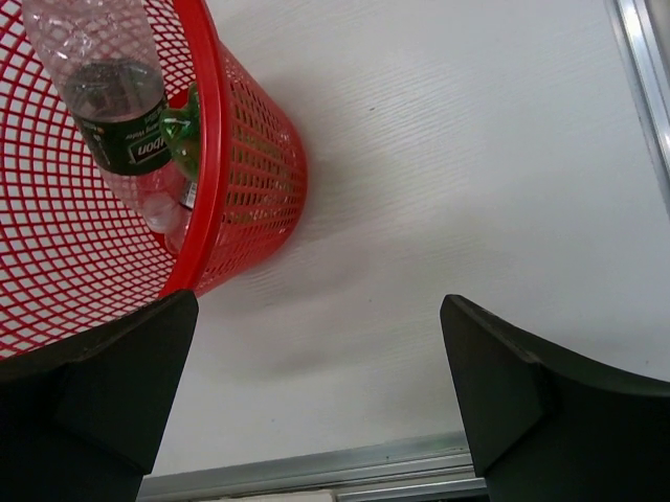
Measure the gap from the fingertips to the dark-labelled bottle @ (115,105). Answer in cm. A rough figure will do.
21 centimetres
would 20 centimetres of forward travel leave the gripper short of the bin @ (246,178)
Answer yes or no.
No
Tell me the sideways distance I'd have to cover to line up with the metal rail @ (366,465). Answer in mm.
38 millimetres to the right
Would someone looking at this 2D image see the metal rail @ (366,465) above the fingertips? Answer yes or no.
No
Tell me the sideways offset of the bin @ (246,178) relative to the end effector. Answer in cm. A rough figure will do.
4 centimetres to the left
